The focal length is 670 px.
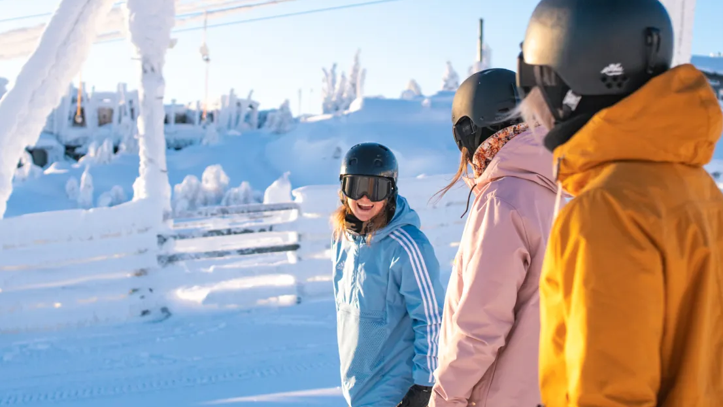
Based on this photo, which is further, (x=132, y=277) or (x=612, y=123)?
(x=132, y=277)

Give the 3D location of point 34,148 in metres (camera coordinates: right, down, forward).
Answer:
(-17.26, -2.92, 35.26)

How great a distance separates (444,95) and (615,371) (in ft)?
126

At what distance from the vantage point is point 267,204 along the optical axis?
7339 millimetres

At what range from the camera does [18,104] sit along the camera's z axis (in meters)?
6.40

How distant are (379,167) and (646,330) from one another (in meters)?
1.61

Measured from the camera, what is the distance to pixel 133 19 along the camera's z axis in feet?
22.3

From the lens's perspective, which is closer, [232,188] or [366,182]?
[366,182]

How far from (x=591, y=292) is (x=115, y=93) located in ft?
128

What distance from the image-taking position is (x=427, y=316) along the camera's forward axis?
2.29 m

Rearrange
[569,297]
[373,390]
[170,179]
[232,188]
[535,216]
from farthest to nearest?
1. [170,179]
2. [232,188]
3. [373,390]
4. [535,216]
5. [569,297]

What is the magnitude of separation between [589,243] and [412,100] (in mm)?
34030

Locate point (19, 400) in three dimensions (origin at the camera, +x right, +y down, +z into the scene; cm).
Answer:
(-224, 129, 438)

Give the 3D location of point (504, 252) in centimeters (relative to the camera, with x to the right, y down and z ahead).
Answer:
(37, 13, 174)

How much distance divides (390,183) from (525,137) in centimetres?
77

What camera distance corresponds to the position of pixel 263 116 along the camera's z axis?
43.1 m

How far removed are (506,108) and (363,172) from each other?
2.07 feet

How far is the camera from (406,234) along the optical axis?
2.39m

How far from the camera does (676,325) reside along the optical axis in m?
1.09

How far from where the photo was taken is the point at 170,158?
32025 millimetres

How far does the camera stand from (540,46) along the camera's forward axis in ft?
4.22

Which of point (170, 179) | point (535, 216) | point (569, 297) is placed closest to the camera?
point (569, 297)

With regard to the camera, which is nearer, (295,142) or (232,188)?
(232,188)
